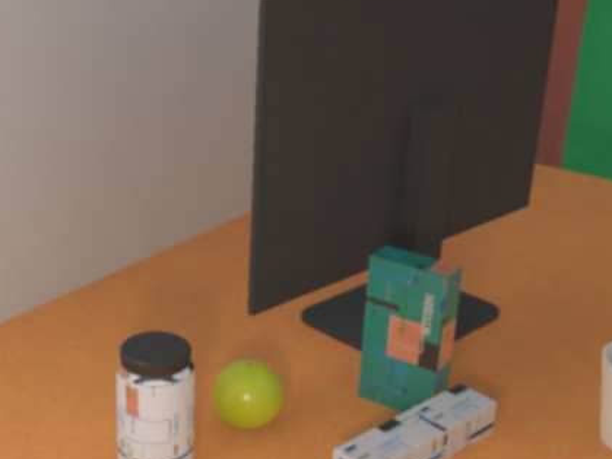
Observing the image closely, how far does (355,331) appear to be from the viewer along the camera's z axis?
1227 mm

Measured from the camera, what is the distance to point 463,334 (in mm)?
1245

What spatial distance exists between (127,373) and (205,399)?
197mm

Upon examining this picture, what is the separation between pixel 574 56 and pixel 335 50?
126.3cm

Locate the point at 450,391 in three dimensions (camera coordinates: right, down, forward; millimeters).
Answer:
(149, 166, 1054)

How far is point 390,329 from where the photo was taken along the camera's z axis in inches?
41.60

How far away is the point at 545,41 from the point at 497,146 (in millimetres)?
152

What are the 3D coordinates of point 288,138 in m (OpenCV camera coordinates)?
(-0.018, -0.092, 1.031)

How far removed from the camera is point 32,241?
122.5cm

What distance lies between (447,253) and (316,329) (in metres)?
0.329

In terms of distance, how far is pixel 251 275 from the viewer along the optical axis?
1057mm

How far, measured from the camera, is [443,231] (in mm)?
1245

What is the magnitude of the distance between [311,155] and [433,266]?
17.1cm

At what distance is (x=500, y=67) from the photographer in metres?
1.279

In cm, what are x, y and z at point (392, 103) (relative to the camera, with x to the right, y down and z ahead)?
(9.6, -14.1, 113.9)

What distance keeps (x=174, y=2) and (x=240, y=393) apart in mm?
578

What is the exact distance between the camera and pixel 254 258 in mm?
1047

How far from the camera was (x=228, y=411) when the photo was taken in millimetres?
1006
